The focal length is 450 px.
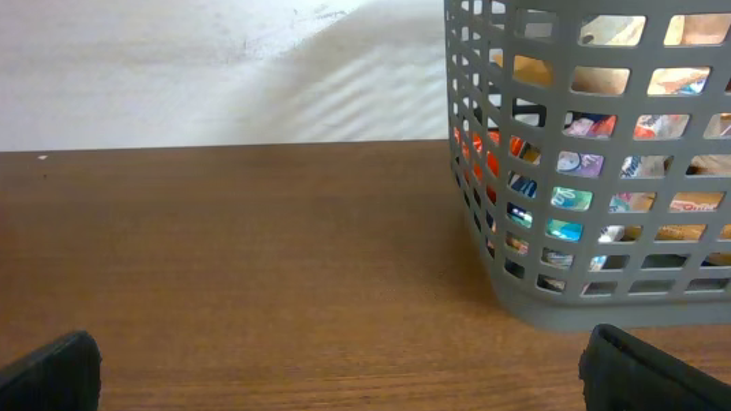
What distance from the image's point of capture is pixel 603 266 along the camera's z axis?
29.6 cm

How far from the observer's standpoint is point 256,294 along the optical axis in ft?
1.195

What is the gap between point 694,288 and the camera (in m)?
0.293

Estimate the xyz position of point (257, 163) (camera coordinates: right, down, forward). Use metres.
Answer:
(-0.141, -0.055, 0.576)

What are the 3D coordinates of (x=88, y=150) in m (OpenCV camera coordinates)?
(-0.398, -0.079, 0.626)

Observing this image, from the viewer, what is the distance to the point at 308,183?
524 mm

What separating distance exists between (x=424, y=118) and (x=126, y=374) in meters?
0.461

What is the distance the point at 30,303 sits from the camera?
0.361m

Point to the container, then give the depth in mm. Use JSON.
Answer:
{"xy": [605, 309], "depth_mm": 309}

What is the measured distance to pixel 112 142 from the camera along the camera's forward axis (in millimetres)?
627

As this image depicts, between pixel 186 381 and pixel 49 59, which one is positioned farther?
pixel 49 59

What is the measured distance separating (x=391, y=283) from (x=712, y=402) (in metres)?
0.312

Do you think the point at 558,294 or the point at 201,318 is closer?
the point at 558,294

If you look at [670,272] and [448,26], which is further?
[448,26]

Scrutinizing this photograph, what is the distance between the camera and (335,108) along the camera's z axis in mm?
603

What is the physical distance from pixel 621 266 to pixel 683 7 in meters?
0.156

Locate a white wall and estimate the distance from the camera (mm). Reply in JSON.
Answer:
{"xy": [196, 45], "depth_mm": 559}

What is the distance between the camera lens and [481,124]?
309 millimetres

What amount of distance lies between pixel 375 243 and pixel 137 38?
413 millimetres
